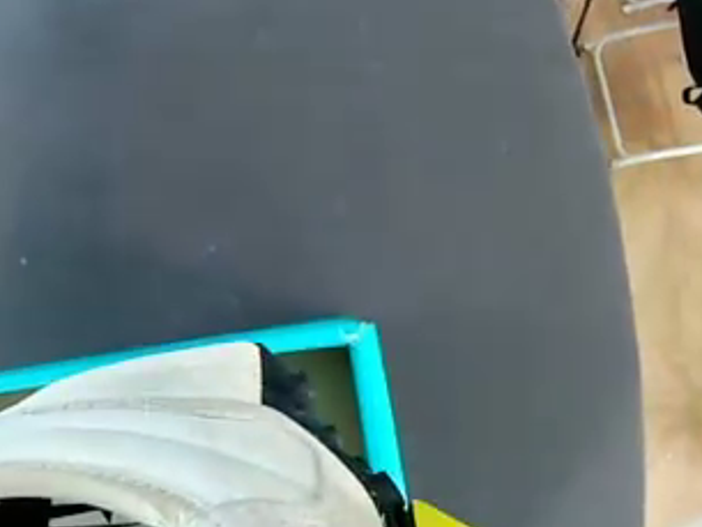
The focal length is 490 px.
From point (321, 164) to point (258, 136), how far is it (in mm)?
53

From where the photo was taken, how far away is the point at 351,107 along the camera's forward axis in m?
0.364

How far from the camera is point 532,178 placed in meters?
0.365

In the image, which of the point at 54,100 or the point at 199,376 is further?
the point at 54,100

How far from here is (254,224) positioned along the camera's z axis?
0.351m

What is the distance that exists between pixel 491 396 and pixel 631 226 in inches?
42.47

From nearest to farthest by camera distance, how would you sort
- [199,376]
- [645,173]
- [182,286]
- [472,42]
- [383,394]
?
[199,376] → [383,394] → [182,286] → [472,42] → [645,173]

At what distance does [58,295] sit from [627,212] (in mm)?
1304

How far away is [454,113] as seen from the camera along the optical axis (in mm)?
368

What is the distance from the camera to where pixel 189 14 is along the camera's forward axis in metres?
0.369

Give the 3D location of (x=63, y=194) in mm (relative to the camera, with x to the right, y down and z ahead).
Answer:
(-235, -62, 347)

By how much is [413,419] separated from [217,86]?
0.981 feet

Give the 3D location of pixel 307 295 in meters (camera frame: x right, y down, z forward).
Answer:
(-0.031, 0.023, 0.347)

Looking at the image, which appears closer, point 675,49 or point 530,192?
point 530,192

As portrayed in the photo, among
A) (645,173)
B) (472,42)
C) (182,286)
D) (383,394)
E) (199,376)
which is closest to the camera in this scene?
(199,376)

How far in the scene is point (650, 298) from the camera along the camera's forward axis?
1153 mm

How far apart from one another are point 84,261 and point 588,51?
1397mm

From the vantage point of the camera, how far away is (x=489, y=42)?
0.377 m

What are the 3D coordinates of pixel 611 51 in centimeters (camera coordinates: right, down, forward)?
(76.8, -66.6, 122.7)

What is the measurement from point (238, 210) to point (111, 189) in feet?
0.353

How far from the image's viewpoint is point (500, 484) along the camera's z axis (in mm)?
339

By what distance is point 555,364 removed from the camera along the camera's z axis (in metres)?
0.350

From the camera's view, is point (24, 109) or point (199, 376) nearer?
point (199, 376)
